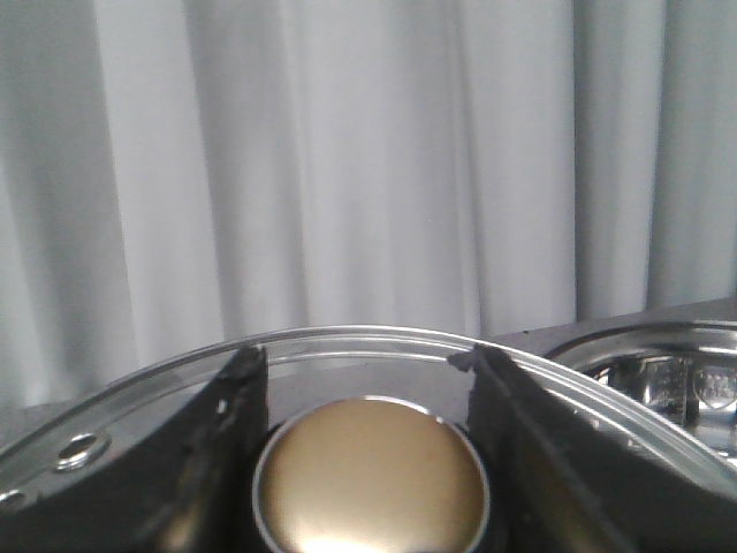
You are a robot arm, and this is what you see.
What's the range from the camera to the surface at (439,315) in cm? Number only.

65.3

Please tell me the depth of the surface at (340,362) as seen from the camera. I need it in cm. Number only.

23.3

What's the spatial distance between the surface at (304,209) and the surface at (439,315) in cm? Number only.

19.7

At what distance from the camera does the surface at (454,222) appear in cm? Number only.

62.2

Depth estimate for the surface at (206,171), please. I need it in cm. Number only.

56.2

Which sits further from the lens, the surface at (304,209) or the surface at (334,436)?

surface at (304,209)

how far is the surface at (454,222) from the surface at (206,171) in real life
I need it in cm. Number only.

26.5

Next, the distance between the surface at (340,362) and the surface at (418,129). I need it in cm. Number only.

39.6

